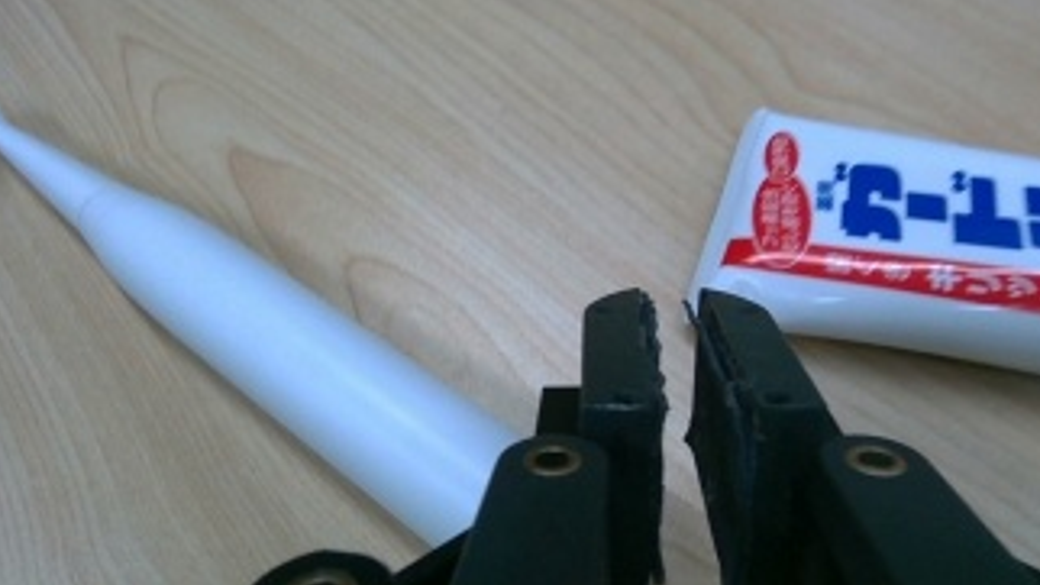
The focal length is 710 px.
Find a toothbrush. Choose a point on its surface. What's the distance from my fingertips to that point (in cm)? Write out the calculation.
Where the fingertips would meet: pixel (664, 344), depth ≈ 11.2 cm
Toothbrush: pixel (395, 428), depth ≈ 12.2 cm
Forward = object depth − fingertip depth = 12.2 − 11.2 = 1.0 cm
Right of the fingertips ≈ -4.6 cm
Down from the fingertips ≈ 1.5 cm
Total distance = √(forward² + right² + down²) = √(1.0² + (-4.6)² + 1.5²) = 4.9 cm
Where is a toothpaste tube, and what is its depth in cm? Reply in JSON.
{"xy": [1015, 263], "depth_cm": 13.0}
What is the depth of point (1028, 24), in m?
0.198
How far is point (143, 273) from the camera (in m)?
0.161
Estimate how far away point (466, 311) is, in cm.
16.4
